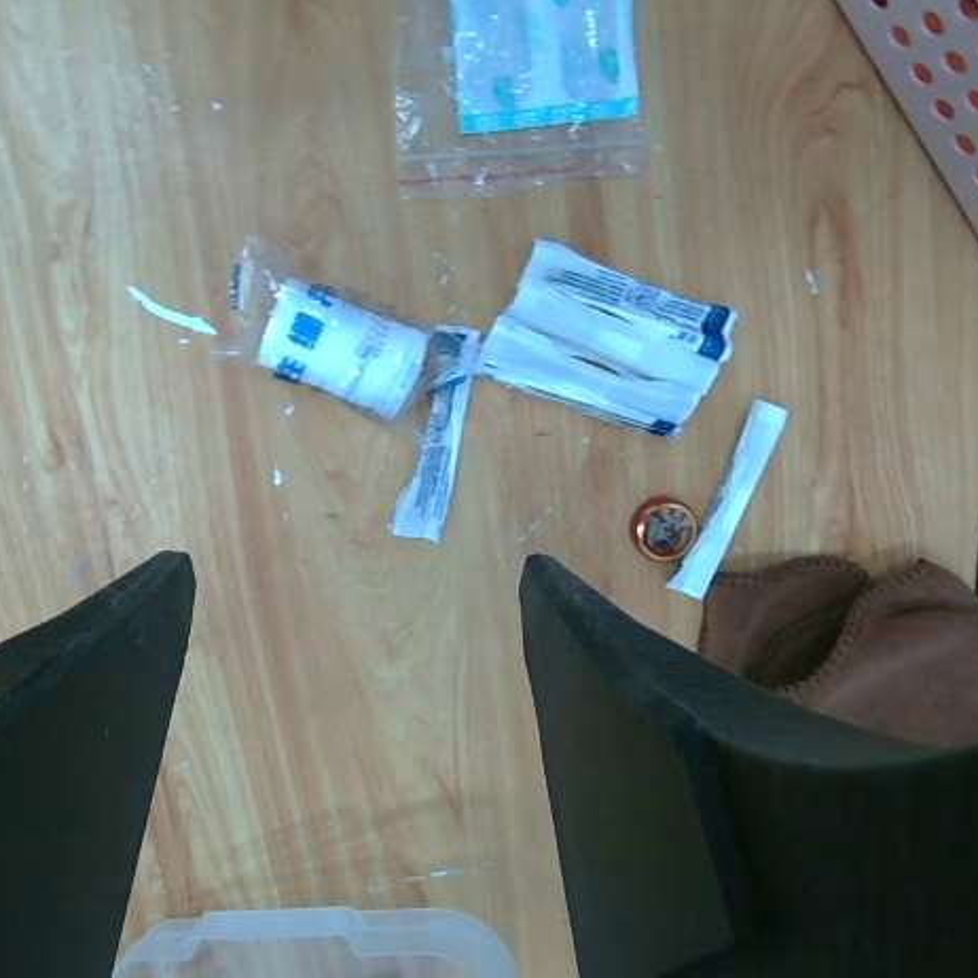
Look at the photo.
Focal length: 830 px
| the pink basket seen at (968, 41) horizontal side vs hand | right |
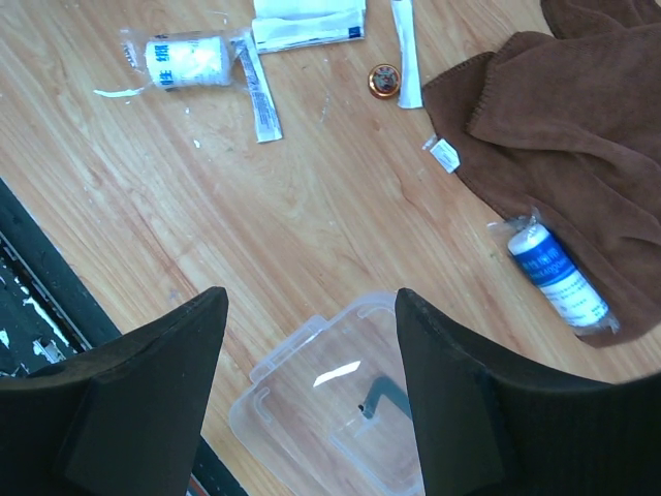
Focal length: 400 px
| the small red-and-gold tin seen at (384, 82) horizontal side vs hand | right |
